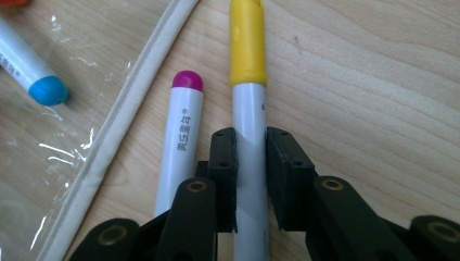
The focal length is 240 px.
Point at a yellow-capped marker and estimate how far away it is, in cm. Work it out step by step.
Location: (247, 49)
Endpoints: (230, 42), (264, 42)
Apparent size = 264 - 230 = 34 px
Real size ~ 1.3 cm
Depth = focal length * real size / apparent size = 240 * 1.3 / 34 = 9.2 cm
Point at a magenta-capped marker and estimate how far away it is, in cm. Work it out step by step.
Location: (184, 125)
Endpoints: (164, 142), (196, 147)
Apparent size = sqrt((196 - 164)**2 + (147 - 142)**2) = 32 px
Real size ~ 1.4 cm
Depth = focal length * real size / apparent size = 240 * 1.4 / 32 = 10.5 cm
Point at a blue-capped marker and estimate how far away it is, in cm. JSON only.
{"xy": [33, 71], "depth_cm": 10.9}
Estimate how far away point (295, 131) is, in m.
0.11
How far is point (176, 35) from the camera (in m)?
0.12
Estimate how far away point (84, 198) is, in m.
0.11
